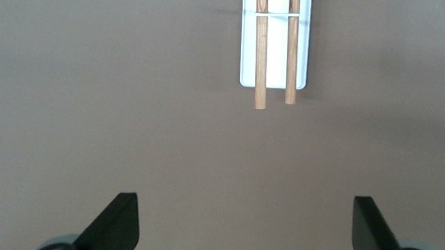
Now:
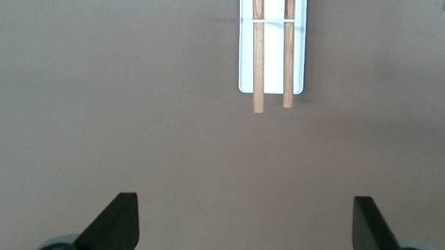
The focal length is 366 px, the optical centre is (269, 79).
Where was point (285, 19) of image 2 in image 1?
[290, 13]
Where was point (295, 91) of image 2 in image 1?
[298, 87]
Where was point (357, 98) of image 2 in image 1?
[361, 95]
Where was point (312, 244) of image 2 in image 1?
[311, 241]
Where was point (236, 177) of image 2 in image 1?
[236, 172]
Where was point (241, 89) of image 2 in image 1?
[242, 83]
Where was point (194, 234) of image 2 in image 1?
[192, 228]
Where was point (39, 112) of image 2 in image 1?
[36, 102]
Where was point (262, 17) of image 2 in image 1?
[265, 10]
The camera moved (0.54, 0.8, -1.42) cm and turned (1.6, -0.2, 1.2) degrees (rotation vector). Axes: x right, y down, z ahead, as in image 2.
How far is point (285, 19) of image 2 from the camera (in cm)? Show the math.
Same point in image 1: (290, 13)
Lens distortion: small
With the camera's turn undone = (290, 13) rotated by (-1.6, 0.2, -1.2) degrees = (290, 23)
Disparity in x = 290 − 285 = 5 px, too small to triangulate
Depth by eye ≈ 48.8 cm
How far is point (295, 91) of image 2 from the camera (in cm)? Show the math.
Same point in image 1: (298, 87)
Lens distortion: small
With the camera's turn undone = (298, 87) rotated by (-1.6, 0.2, -1.2) degrees = (300, 97)
Disparity in y = 97 − 91 = 6 px, too small to triangulate
Depth by eye ≈ 59.8 cm
